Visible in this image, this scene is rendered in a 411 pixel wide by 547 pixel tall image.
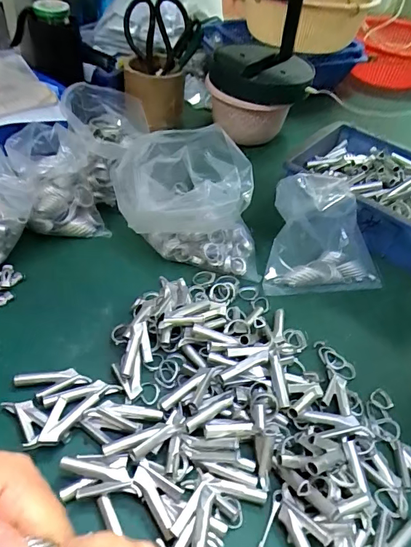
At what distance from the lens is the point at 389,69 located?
0.885 meters

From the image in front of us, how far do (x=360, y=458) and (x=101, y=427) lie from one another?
21.9cm

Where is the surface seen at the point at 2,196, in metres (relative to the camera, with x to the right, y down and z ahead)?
(-0.214, -0.081, 0.452)

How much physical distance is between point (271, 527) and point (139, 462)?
0.362 ft

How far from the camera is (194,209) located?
0.431m

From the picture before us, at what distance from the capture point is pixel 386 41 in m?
0.899

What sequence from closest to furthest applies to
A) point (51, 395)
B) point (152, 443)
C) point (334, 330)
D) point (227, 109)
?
point (152, 443), point (51, 395), point (334, 330), point (227, 109)

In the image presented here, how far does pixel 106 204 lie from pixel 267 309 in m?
0.259

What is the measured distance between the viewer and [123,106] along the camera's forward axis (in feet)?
1.871

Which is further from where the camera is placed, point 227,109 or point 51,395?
point 227,109

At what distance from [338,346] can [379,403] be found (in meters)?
0.080

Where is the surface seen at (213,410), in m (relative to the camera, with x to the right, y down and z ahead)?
(0.007, 0.118, 0.368)

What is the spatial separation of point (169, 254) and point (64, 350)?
16.1 centimetres

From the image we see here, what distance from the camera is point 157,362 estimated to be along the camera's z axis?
1.360 ft

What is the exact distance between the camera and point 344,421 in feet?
1.199

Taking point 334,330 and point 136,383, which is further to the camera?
point 334,330

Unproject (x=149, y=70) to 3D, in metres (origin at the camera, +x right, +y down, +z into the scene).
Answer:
(-0.096, -0.346, 0.732)

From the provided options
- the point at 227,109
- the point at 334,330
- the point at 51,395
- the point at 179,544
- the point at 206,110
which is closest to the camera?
the point at 179,544

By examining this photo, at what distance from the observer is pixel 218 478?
340 mm

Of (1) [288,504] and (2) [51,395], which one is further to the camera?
(2) [51,395]

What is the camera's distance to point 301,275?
19.60 inches

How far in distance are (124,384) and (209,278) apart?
0.160 m

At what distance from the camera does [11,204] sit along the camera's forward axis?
45.6 cm
